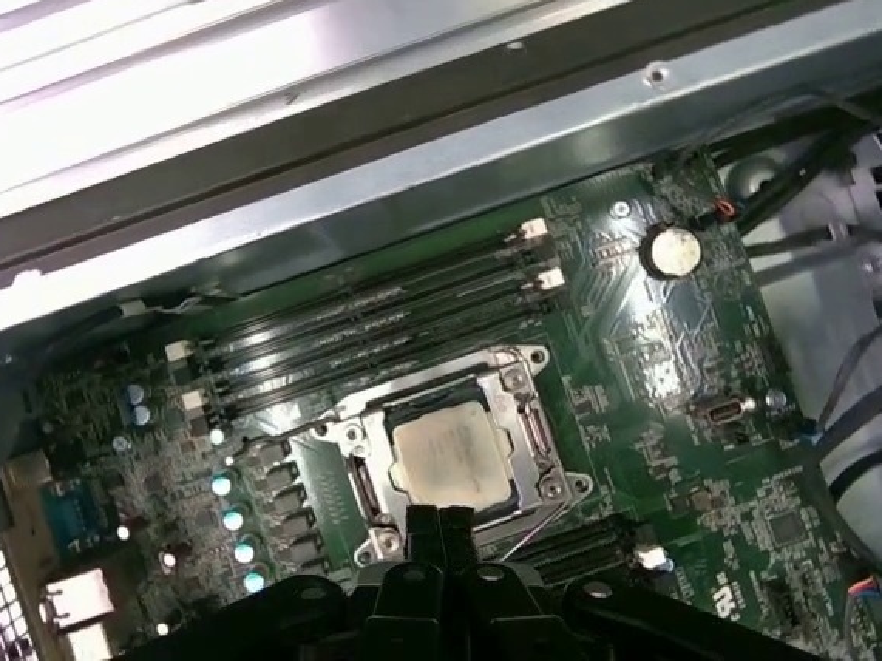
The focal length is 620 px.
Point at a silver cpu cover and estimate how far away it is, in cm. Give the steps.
Position in the image: (453, 433)
Edges: (354, 490), (549, 425)
Size in pixels = √((549 - 354)² + (490 - 425)²) = 206 px
True size ≈ 8.3 cm
Depth = focal length · true size / size in pixels = 620 · 8.3 / 206 = 25.0 cm
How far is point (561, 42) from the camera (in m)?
0.105
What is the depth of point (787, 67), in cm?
11.0
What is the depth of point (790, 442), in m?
0.250
